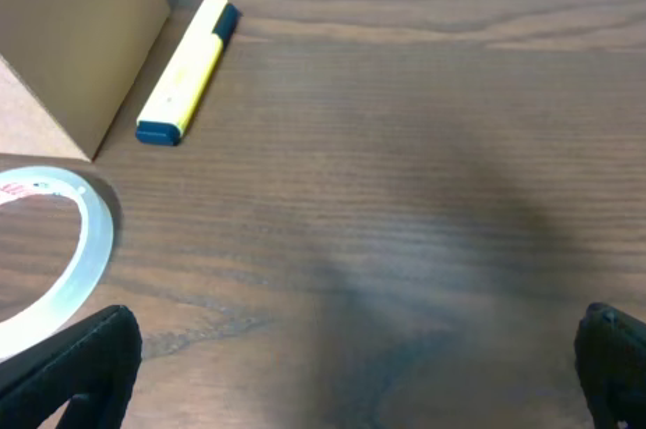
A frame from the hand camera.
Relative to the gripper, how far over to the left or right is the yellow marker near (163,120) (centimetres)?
Roughly 10.4 centimetres left.

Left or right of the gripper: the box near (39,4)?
Left, I think.

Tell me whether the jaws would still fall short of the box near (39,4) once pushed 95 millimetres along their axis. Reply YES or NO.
YES

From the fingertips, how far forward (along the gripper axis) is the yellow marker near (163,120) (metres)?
0.163 metres ahead.

